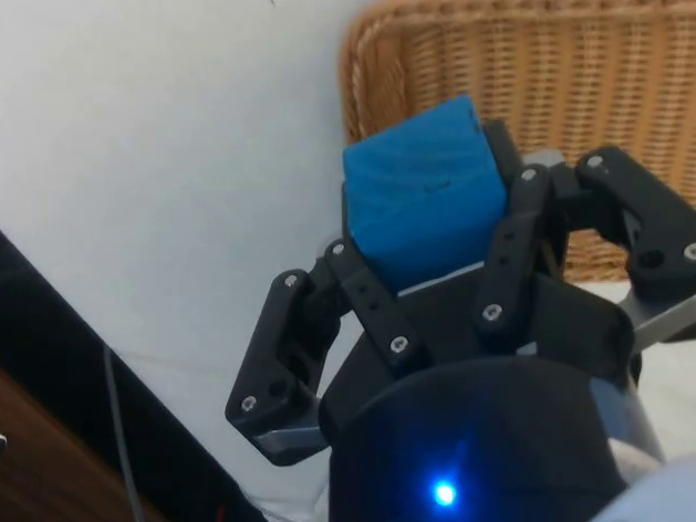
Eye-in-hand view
The spot at pixel (575, 52) is at a depth of 14.9 inches.
The spot at pixel (42, 482) lies at roughly 36.4 inches from the camera.
The range from the camera to the spot at pixel (229, 23) is 15.7 inches.
The distance from the spot at pixel (90, 450) to the spot at pixel (42, 482) is 3.7 inches.
As far as I can tell, the spot at pixel (322, 96) is 16.7 inches from the camera.
From the lens, the spot at pixel (438, 43) is about 15.1 inches away.
Of the two, the spot at pixel (257, 31) and the spot at pixel (90, 450), the one nearest the camera is the spot at pixel (257, 31).
